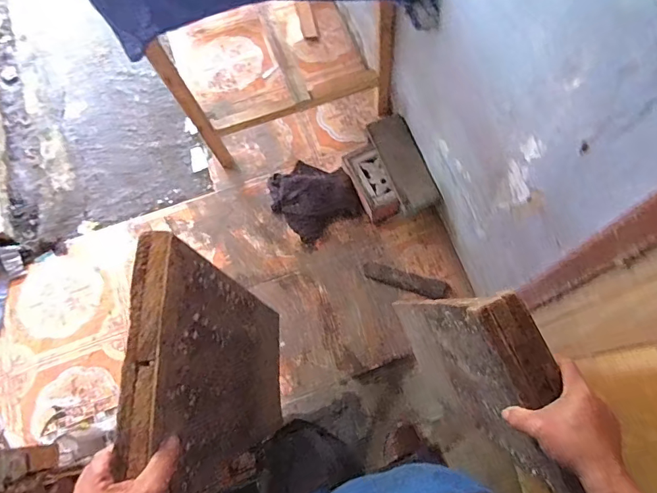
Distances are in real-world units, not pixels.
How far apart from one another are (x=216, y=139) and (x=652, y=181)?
136.3 centimetres

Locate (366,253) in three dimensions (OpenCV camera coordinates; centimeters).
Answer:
(13.8, 2.4, 152.7)

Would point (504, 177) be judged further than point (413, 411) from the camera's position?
No

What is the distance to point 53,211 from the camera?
5.619 feet

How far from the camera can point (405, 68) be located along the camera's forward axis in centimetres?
132.0

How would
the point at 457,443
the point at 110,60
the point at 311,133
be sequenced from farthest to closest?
the point at 110,60 → the point at 311,133 → the point at 457,443

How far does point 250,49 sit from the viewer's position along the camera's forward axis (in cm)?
189.7

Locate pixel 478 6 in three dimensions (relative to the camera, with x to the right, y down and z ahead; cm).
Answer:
(29.2, -46.3, 83.5)

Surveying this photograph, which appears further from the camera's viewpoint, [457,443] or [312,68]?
[312,68]

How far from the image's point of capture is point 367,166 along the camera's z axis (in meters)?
1.532

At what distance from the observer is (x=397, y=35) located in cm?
127.3

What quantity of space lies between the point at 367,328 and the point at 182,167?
984 mm

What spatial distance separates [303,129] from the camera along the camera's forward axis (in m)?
1.747

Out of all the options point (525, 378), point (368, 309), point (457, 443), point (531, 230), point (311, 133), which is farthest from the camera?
point (311, 133)

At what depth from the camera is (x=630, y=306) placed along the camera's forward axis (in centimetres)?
57.2

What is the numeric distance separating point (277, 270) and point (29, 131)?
3.875 ft

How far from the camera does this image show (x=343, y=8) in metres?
1.819

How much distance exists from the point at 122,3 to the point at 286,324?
3.218 feet

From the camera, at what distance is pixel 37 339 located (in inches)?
62.63

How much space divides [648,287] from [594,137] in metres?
0.244

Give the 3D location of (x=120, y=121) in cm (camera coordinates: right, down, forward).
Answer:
(-85.5, -51.6, 189.4)

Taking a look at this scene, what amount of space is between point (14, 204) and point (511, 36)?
174.7cm

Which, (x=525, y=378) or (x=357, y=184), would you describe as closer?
(x=525, y=378)
